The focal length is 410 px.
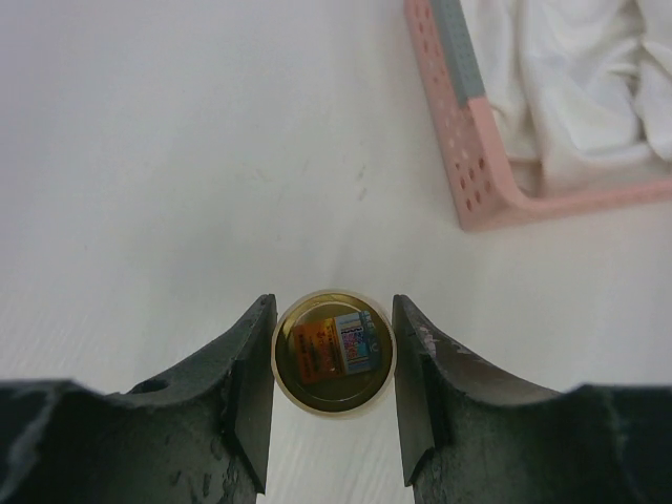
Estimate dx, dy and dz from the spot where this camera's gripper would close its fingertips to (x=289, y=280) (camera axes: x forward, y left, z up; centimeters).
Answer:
(11.4, 3.2, 0.0)

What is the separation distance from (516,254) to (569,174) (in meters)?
0.069

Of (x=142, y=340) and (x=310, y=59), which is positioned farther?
(x=310, y=59)

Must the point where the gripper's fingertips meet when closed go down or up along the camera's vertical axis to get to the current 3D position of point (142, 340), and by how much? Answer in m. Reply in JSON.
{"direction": "down", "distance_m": 0.035}

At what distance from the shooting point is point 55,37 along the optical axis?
0.283 m

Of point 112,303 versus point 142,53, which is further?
point 142,53

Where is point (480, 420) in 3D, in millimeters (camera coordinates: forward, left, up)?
(32, -11, -13)

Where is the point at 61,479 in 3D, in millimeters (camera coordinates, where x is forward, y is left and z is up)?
(30, 21, -17)

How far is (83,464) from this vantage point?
0.030 meters

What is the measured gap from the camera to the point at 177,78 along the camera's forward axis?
0.937 feet

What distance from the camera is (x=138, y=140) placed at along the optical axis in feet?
0.895

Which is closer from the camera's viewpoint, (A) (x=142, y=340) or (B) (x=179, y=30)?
(A) (x=142, y=340)

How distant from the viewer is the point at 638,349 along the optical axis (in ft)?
0.912

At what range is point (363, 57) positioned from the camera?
0.304 m

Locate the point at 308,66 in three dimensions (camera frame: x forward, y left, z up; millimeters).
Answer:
(298, 25, 135)

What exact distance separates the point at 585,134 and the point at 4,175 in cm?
35.8

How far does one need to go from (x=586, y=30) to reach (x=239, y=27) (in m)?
0.236

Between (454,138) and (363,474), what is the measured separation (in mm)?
230

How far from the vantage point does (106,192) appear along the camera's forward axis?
10.36 inches

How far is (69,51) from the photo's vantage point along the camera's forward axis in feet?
0.924

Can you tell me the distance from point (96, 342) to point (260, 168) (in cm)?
14.8

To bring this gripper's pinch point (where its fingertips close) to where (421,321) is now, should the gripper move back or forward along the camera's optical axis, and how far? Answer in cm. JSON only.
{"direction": "back", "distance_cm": 3.4}

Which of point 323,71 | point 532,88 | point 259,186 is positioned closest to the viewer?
point 532,88

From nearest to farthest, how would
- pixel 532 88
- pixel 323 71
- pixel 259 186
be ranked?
pixel 532 88, pixel 259 186, pixel 323 71

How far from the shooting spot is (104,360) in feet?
0.792

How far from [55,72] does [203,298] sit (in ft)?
0.618

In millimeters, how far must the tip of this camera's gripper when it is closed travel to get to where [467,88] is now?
140
